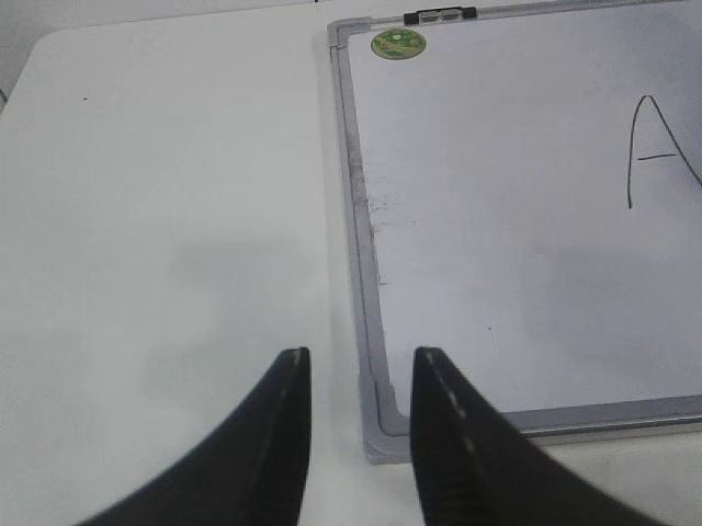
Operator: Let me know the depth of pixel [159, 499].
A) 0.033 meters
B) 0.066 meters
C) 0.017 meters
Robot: B
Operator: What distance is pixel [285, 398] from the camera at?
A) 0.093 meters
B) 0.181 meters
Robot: A
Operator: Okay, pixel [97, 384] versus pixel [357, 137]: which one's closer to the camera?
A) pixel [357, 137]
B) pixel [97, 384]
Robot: B
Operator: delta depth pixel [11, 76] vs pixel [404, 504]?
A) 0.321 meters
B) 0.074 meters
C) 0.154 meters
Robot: A
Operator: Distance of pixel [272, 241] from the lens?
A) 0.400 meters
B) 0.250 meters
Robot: A
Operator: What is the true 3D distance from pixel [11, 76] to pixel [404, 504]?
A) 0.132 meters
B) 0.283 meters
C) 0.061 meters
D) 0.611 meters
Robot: D
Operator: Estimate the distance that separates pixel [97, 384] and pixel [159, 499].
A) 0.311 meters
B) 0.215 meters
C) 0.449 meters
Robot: A
